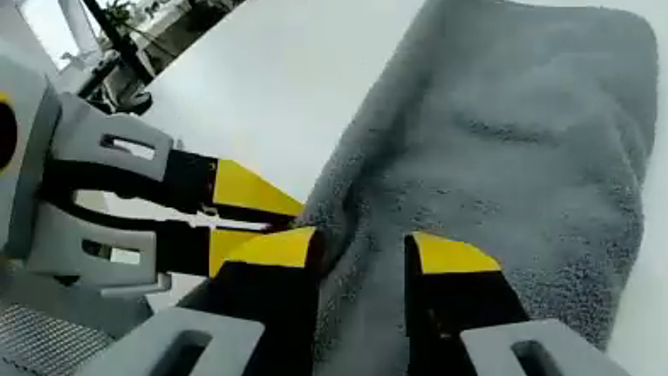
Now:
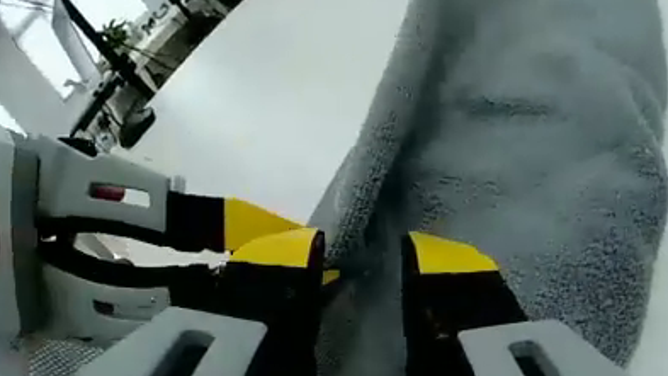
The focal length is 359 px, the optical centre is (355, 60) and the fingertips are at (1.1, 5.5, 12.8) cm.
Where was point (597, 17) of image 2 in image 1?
[592, 58]
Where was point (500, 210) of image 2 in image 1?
[486, 226]
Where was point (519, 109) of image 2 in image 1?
[511, 135]
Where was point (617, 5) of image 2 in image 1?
[614, 48]
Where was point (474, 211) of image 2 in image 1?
[461, 224]
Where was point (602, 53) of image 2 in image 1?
[595, 91]
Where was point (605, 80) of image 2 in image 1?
[595, 118]
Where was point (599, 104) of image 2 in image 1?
[586, 139]
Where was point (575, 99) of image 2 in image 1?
[564, 132]
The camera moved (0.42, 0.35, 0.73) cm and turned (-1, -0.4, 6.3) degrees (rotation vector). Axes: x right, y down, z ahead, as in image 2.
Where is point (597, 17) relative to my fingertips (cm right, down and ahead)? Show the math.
In image 1: (592, 58)
Lens distortion: too large to triangulate
Estimated depth ≈ 17.8 cm
Right of the camera ≈ 14.4 cm
Down from the camera ≈ -2.6 cm
Offset = (right, down, depth) - fingertips = (14.4, -2.6, 17.8) - (1.1, 5.5, 12.8) = (13.3, -8.1, 5.0) cm
Between the fingers? no
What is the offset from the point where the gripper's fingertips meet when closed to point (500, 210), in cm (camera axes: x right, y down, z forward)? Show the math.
In image 1: (486, 226)
Lens distortion: too large to triangulate
Estimated depth ≈ 13.3 cm
Right of the camera ≈ 6.1 cm
Down from the camera ≈ 6.3 cm
Offset = (right, down, depth) - fingertips = (6.1, 6.3, 13.3) - (1.1, 5.5, 12.8) = (5.0, 0.8, 0.5) cm
Between the fingers? maybe
